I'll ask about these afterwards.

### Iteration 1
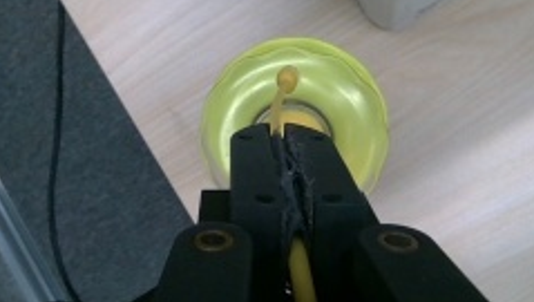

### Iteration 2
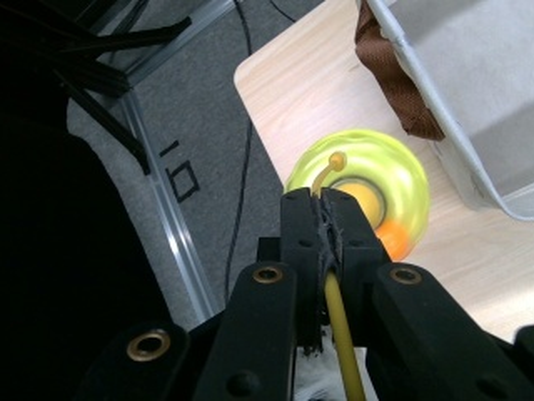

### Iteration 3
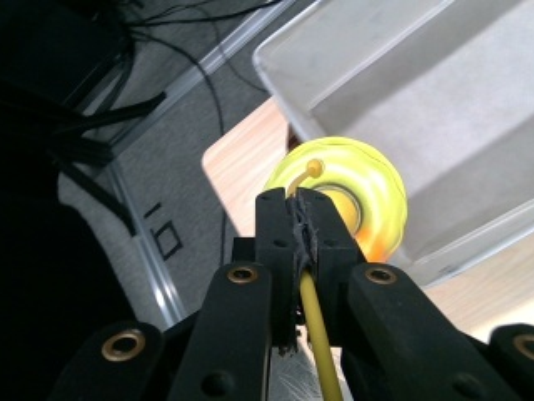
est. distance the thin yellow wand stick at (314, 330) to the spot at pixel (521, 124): 19 in.
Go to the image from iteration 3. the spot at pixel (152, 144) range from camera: 59 in.
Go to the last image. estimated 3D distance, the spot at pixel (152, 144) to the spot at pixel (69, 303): 27 in.
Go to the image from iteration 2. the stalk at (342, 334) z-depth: 3 in.
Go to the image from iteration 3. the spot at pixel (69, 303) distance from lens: 45 in.
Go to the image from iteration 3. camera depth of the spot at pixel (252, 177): 23 in.
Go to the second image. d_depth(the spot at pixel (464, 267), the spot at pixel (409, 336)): 13 in.
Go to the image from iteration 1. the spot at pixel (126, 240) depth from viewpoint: 43 in.
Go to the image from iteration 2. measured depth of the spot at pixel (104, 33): 60 in.
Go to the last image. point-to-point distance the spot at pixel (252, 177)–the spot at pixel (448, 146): 11 in.
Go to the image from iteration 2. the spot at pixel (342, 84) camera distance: 18 in.
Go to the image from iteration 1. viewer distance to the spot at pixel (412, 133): 13 in.
